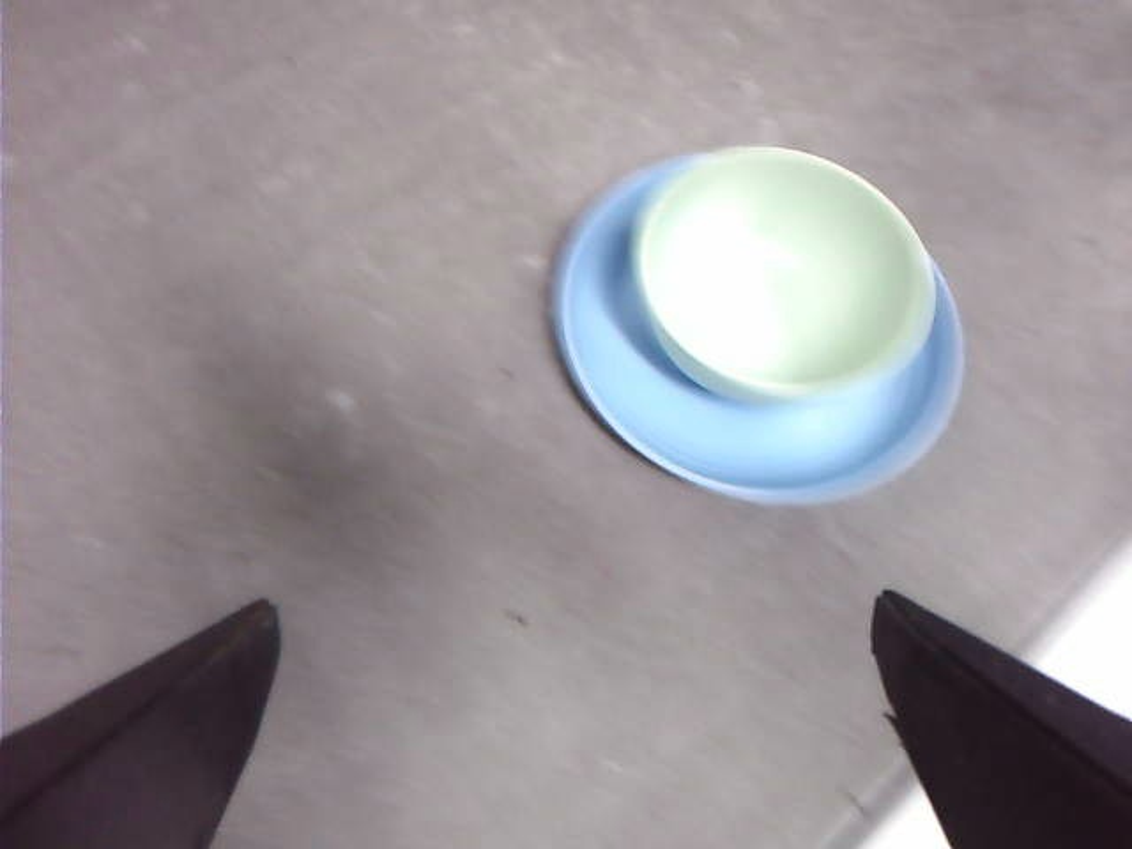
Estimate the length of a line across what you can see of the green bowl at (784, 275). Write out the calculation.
Physical size ≈ 14.1 cm
Edges: (642, 297), (921, 241)
Size in pixels = √((921 - 642)² + (297 - 241)²) = 285 px
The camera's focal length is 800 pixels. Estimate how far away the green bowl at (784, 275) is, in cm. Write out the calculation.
Depth = focal length × physical size / size in pixels = 800 × 14.1 / 285 = 39.6 cm
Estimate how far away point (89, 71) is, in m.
0.461
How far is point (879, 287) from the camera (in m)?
0.399
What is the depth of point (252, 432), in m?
0.376
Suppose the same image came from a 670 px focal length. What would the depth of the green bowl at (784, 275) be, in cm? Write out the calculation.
Depth = focal length × physical size / size in pixels = 670 × 14.1 / 285 = 33.1 cm
